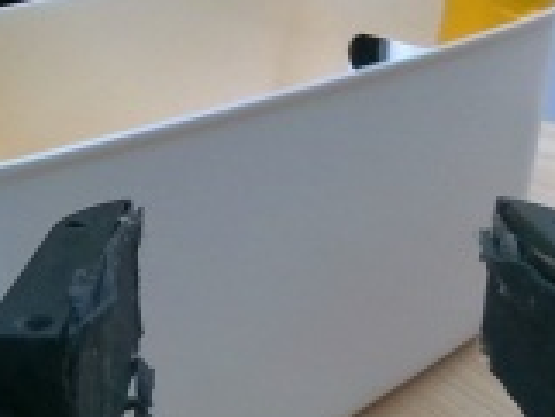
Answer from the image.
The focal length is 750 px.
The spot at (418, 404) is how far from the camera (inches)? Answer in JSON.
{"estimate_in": 12.1}
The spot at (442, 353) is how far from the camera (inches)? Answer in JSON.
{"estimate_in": 12.3}
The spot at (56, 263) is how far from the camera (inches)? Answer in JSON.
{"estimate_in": 3.4}
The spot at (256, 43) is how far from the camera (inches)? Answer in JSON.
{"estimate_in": 16.1}
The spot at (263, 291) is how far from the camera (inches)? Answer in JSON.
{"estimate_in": 9.0}
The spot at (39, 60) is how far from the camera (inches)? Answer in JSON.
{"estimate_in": 13.4}
